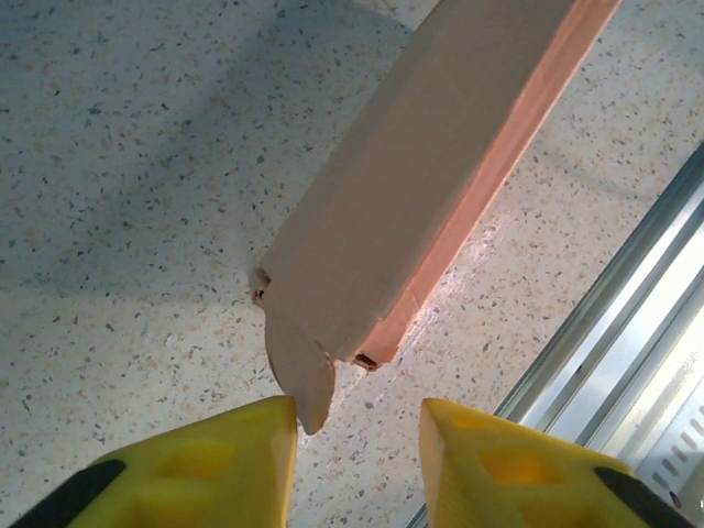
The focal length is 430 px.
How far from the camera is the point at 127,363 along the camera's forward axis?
0.647ft

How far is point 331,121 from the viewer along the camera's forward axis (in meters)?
0.21

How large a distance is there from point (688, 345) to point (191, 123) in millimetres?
328

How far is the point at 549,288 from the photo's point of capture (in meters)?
0.25

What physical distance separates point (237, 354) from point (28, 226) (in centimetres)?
10.7

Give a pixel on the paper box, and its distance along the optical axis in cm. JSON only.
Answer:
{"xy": [429, 187], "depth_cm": 10.1}

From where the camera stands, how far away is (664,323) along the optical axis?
0.895ft

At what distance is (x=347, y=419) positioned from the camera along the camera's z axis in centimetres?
22.4

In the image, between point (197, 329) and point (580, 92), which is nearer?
point (197, 329)

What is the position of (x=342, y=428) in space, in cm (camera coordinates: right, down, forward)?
(-0.5, 8.6, 22.4)

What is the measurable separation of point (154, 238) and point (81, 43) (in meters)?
0.09

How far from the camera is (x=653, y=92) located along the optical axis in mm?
261

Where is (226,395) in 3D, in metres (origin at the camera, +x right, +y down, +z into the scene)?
(-0.062, 0.065, 0.209)

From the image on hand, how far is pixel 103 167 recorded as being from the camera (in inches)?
7.51

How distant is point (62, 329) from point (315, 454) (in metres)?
0.13

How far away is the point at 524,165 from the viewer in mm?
241

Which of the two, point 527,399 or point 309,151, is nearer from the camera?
point 309,151

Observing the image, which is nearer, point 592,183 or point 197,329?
point 197,329
